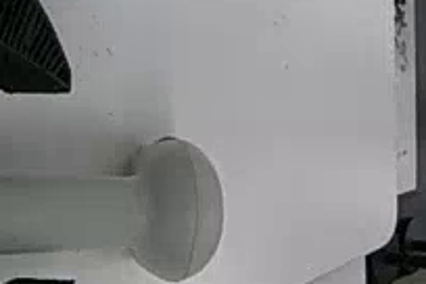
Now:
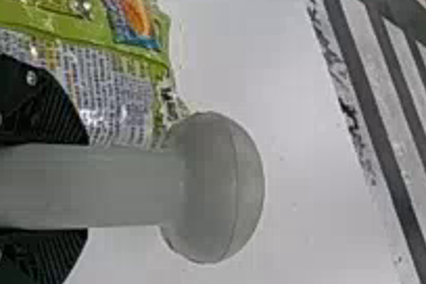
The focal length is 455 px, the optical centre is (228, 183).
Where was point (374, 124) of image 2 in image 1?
[424, 4]
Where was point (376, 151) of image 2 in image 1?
[416, 35]
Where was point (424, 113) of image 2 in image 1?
out of view
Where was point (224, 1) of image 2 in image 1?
out of view
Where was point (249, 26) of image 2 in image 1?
out of view
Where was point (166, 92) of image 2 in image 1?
out of view
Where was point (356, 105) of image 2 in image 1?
out of view
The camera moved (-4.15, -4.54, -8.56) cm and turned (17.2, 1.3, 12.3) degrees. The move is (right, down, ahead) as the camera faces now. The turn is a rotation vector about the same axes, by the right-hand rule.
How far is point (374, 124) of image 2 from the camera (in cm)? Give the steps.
Same point in image 1: (424, 4)
Lens distortion: small
With the camera's turn undone = (424, 4) rotated by (-17.2, -1.3, -12.3) degrees = (372, 116)
Disparity in y = 116 - 124 = -8 px, too small to triangulate
Estimated depth ≈ 301.0 cm
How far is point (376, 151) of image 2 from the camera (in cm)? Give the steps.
Same point in image 1: (416, 35)
Lens distortion: small
With the camera's turn undone = (416, 35) rotated by (-17.2, -1.3, -12.3) degrees = (374, 144)
Disparity in y = 144 - 151 = -7 px, too small to triangulate
Estimated depth ≈ 288.8 cm
